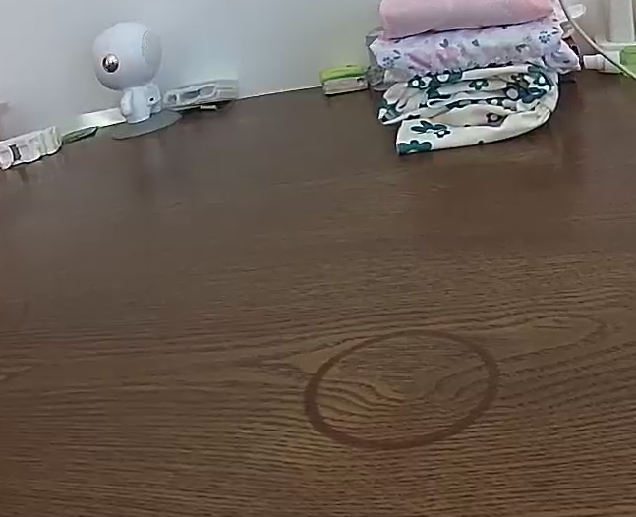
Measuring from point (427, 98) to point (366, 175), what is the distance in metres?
0.105

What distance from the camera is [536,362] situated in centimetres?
28.9

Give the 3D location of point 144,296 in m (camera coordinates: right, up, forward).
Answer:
(-0.103, -0.021, 0.429)

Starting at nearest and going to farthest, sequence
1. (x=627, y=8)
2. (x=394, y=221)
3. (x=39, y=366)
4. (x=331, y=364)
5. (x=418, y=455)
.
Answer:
(x=418, y=455)
(x=331, y=364)
(x=39, y=366)
(x=394, y=221)
(x=627, y=8)

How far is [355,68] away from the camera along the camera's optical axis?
830 mm

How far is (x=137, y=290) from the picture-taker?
439mm

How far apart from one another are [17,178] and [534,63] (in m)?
0.587

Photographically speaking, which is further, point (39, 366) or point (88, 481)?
point (39, 366)

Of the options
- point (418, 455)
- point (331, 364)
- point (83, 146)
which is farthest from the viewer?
point (83, 146)

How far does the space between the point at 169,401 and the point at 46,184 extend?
50.3cm

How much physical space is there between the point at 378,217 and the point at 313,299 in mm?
102

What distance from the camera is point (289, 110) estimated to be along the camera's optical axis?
77.3 cm

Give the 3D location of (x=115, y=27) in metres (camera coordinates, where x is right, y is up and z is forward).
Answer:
(-0.239, 0.277, 0.816)

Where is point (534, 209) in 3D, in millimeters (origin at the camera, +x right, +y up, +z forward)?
(127, 31, 424)

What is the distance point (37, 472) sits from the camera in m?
0.294

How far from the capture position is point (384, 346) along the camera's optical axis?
1.061ft

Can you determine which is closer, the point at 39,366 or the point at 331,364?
the point at 331,364

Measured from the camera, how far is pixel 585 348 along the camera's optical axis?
28.9cm

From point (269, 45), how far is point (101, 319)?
545 mm

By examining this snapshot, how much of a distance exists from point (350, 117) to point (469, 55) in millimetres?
168

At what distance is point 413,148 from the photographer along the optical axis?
0.557 meters

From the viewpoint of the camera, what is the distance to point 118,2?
89.2 cm

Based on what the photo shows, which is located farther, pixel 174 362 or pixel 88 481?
pixel 174 362
